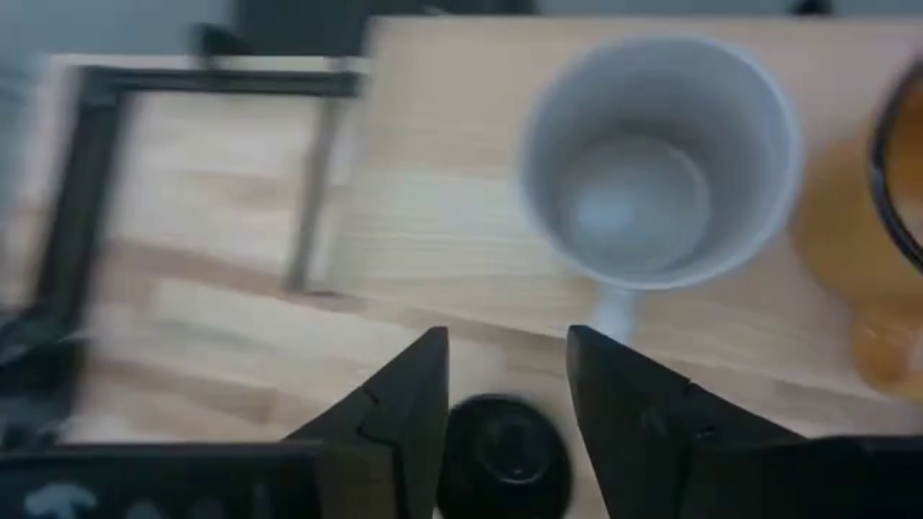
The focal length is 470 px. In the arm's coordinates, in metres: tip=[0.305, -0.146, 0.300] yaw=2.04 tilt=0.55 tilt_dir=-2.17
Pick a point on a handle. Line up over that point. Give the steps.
Handle: at (613, 312)
Going straight down, the gripper lands at: (577, 323)
Error right in the picture ≈ 0.028 m
Error up in the picture ≈ 0.008 m
Picture right, in the arm's axes = (cos(yaw), sin(yaw)) = (cos(2.04), sin(2.04)) = (-0.452, 0.892)
Picture up, in the arm's axes = (-sin(yaw), cos(yaw)) = (-0.892, -0.452)
Move = error right * picture right + error up * picture up = 0.028 * (-0.452, 0.892) + 0.008 * (-0.892, -0.452) = (-0.020, 0.021) m
Target = tip + move = (0.305, -0.146) + (-0.020, 0.021) = (0.285, -0.125) m
Length of the move = sqrt((-0.020)^2 + 0.021^2) = 0.029 m
Already lined up (within 0.02 m)? 0.029 >= 0.02, so no
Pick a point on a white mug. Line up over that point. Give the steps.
White mug: at (661, 159)
Going straight down, the gripper lands at: (577, 323)
Error right in the picture ≈ 0.056 m
Error up in the picture ≈ 0.095 m
Picture right, in the arm's axes = (cos(yaw), sin(yaw)) = (cos(2.04), sin(2.04)) = (-0.452, 0.892)
Picture up, in the arm's axes = (-sin(yaw), cos(yaw)) = (-0.892, -0.452)
Move = error right * picture right + error up * picture up = 0.056 * (-0.452, 0.892) + 0.095 * (-0.892, -0.452) = (-0.110, 0.007) m
Target = tip + move = (0.305, -0.146) + (-0.110, 0.007) = (0.195, -0.139) m
Length of the move = sqrt((-0.110)^2 + 0.007^2) = 0.110 m
Already lined up (within 0.02 m)? 0.110 >= 0.02, so no
